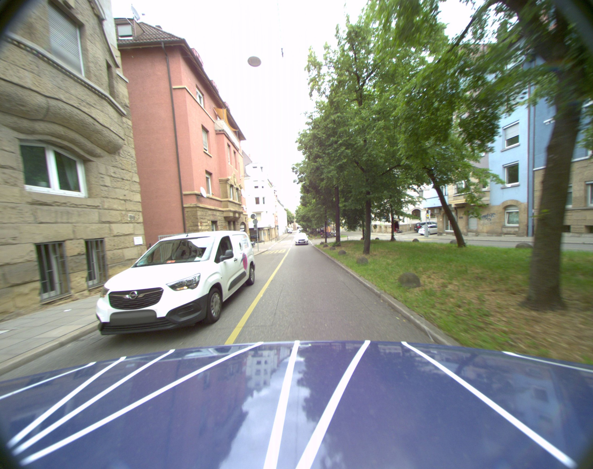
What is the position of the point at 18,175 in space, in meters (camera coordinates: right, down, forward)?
(-6.60, -1.44, 4.92)

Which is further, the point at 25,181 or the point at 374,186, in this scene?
the point at 374,186

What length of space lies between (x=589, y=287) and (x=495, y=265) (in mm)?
2685

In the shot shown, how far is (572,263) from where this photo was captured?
5.72 meters

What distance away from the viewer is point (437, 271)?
6276 millimetres

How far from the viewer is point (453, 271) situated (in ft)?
20.5

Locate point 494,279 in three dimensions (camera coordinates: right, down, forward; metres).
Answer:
(4.77, 1.02, 5.04)

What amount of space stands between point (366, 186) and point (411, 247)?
4983mm

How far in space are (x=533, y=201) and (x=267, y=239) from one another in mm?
35916

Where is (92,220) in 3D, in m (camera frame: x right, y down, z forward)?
(-6.44, -0.52, 6.54)

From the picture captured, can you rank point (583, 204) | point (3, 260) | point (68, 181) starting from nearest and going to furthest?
point (3, 260), point (68, 181), point (583, 204)

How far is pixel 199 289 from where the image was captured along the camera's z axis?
11.7 ft

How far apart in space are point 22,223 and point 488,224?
1156 inches

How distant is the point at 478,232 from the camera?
21.4 metres

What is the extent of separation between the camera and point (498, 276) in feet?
16.7

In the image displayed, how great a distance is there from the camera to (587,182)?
13188 mm

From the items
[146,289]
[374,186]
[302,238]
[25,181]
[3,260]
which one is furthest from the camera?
[302,238]

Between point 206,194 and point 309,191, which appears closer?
point 206,194

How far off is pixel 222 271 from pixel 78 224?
5.19 m

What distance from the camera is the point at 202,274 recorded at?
3.83 m

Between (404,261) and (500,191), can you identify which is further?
(500,191)

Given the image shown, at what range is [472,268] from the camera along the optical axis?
6.09 m

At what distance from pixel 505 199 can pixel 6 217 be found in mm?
28615
